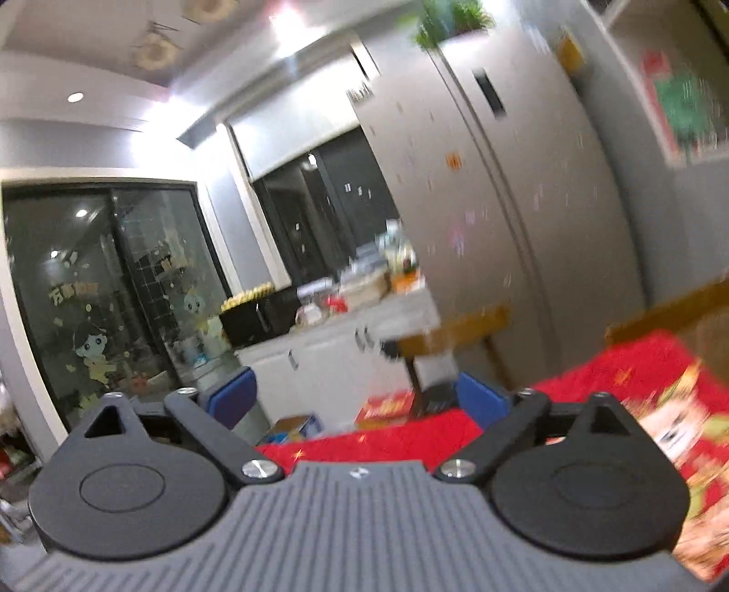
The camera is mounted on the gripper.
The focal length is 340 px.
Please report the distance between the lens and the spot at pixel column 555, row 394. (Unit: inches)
17.4 inches
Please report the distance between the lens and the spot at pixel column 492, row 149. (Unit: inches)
46.4 inches
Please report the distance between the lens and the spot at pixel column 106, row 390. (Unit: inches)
51.9 inches
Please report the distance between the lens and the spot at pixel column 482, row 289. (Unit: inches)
51.2 inches
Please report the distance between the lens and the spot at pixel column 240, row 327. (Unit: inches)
83.4 inches
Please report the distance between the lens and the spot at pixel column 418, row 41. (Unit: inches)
53.6 inches
